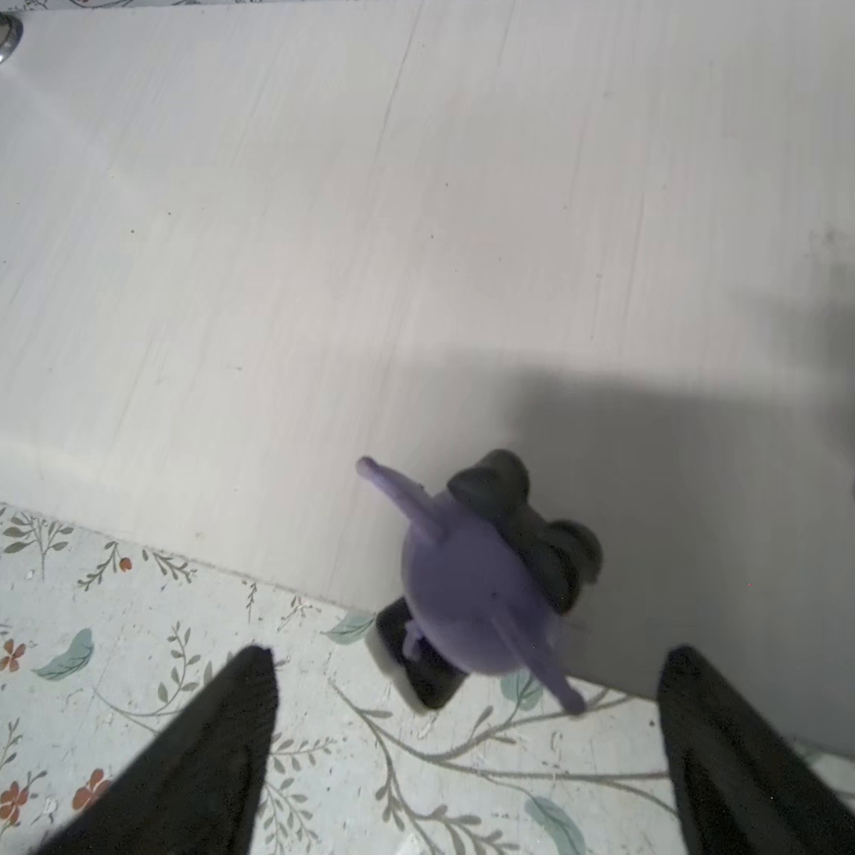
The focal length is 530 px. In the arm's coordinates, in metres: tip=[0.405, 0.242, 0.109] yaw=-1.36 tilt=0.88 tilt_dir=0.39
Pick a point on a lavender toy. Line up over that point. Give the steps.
Lavender toy: pixel (498, 569)
Where the gripper would land: (462, 674)
Offset right in the image ≈ 0.007 m
Offset up in the image ≈ 0.016 m
Image right, in the arm's axes = (cos(yaw), sin(yaw)) = (cos(-1.36), sin(-1.36)) = (0.209, -0.978)
Image up, in the arm's axes = (-sin(yaw), cos(yaw)) = (0.978, 0.209)
Move = offset right * image right + offset up * image up = 0.007 * (0.209, -0.978) + 0.016 * (0.978, 0.209) = (0.017, -0.004) m
New position = tip + move = (0.405, 0.242) + (0.017, -0.004) = (0.422, 0.238) m
Length of the move = sqrt(0.017^2 + (-0.004)^2) = 0.017 m
Lined up already (within 0.02 m)? 0.017 < 0.02, so yes
